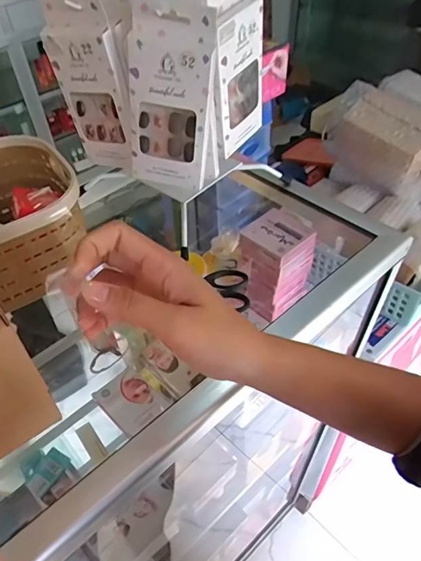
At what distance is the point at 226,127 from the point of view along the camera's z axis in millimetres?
435

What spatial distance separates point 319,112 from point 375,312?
2.429ft

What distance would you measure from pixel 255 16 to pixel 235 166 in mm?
176

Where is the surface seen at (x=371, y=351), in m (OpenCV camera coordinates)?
(0.253, 0.114, 0.668)

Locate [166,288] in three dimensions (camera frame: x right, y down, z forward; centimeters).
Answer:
(-2.6, 0.6, 24.8)

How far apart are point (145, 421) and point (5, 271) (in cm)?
28.5

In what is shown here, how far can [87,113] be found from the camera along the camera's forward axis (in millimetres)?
434

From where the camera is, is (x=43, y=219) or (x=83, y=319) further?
(x=43, y=219)

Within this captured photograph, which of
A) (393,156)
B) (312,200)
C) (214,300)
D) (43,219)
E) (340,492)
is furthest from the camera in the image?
(340,492)

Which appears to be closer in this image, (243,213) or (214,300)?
(214,300)

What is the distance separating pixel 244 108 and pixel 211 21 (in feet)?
0.389

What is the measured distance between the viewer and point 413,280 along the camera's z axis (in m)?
0.651

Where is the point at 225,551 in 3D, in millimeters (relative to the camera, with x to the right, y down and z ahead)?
(38, 659, 961)

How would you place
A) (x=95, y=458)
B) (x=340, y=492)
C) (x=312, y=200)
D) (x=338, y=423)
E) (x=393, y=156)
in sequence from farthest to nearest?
(x=340, y=492) → (x=95, y=458) → (x=393, y=156) → (x=312, y=200) → (x=338, y=423)

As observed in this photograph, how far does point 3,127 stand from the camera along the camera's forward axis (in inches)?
69.92

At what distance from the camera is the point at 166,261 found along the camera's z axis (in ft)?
0.813

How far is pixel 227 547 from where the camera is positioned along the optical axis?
3.204 ft

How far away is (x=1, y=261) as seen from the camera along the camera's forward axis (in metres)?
0.392

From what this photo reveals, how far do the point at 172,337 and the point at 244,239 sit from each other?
37.5cm

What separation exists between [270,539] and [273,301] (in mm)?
906

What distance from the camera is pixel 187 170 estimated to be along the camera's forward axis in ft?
1.347

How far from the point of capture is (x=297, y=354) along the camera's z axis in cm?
28.8

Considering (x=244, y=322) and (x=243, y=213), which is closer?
(x=244, y=322)
